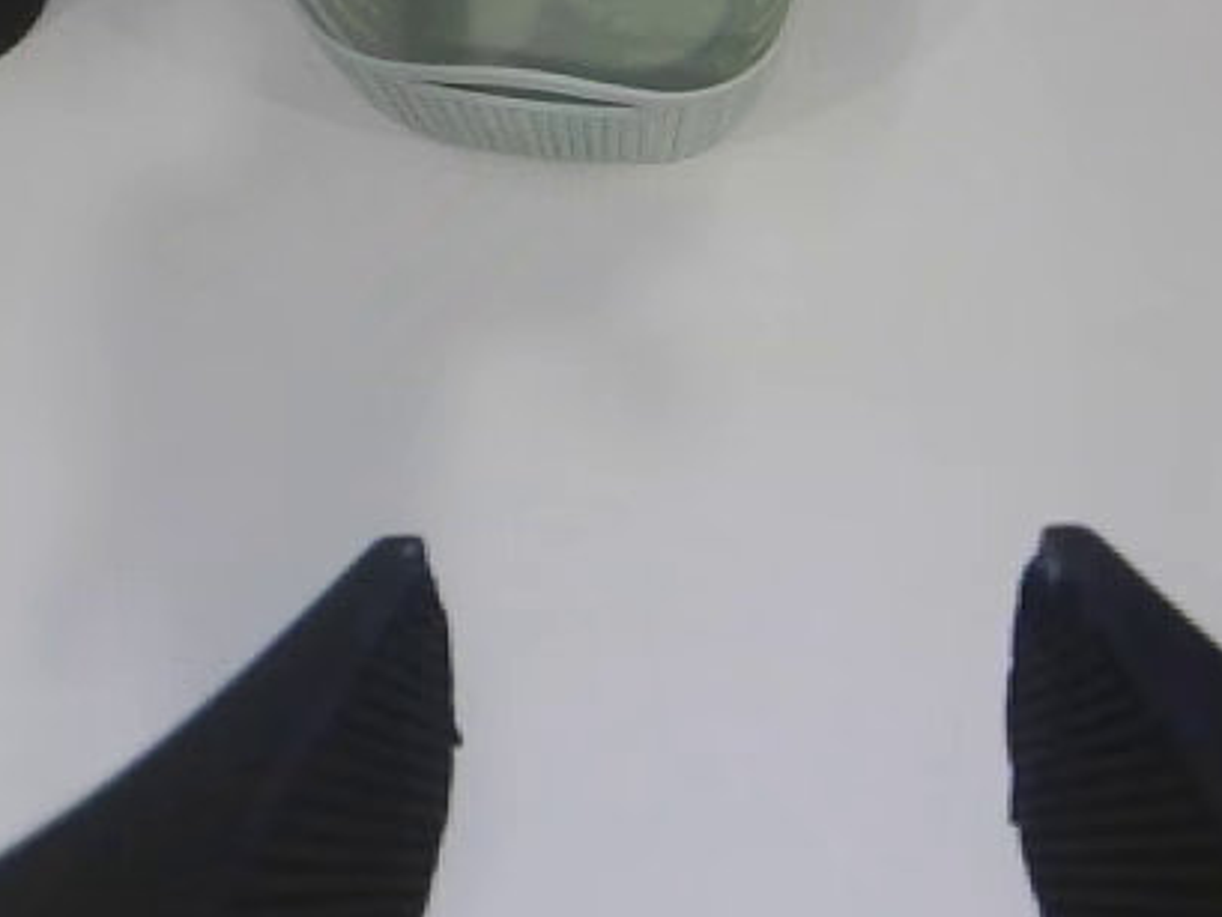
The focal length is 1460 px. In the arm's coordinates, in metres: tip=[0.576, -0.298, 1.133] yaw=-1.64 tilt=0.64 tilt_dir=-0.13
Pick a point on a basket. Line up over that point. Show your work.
Basket: pixel (536, 1)
Where the gripper would land: (648, 579)
Offset right in the picture ~ -0.041 m
Offset up in the picture ~ 0.200 m
Picture right, in the arm's axes = (cos(yaw), sin(yaw)) = (cos(-1.64), sin(-1.64)) = (-0.069, -0.998)
Picture up, in the arm's axes = (-sin(yaw), cos(yaw)) = (0.998, -0.069)
Move = offset right * picture right + offset up * picture up = -0.041 * (-0.069, -0.998) + 0.200 * (0.998, -0.069) = (0.202, 0.027) m
New position = tip + move = (0.576, -0.298) + (0.202, 0.027) = (0.778, -0.271) m
Length of the move = sqrt(0.202**2 + 0.027**2) = 0.204 m
Lined up already (within 0.02 m)? 0.204 >= 0.02, so no
